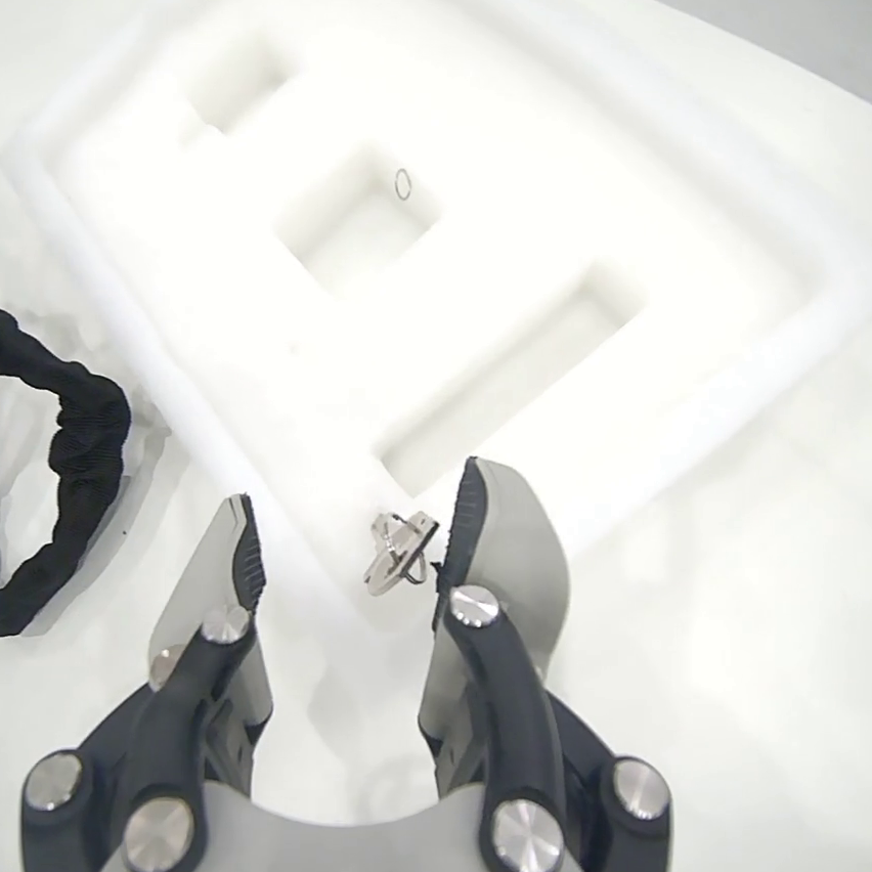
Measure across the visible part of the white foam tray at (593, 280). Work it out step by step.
True size ≈ 21.5 cm
Opposite edges: (171, 425), (643, 61)
Size in pixels = √((643 − 171)² + (425 − 61)²) = 596 px
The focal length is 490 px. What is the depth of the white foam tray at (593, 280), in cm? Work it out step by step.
Depth = focal length × true size ÷ size in pixels = 490 × 21.5 ÷ 596 = 17.7 cm
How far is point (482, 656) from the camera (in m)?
0.08
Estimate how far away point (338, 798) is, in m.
0.19
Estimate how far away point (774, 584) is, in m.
0.16
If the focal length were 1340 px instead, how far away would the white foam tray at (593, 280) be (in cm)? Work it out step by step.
Depth = focal length × true size ÷ size in pixels = 1340 × 21.5 ÷ 596 = 48.3 cm
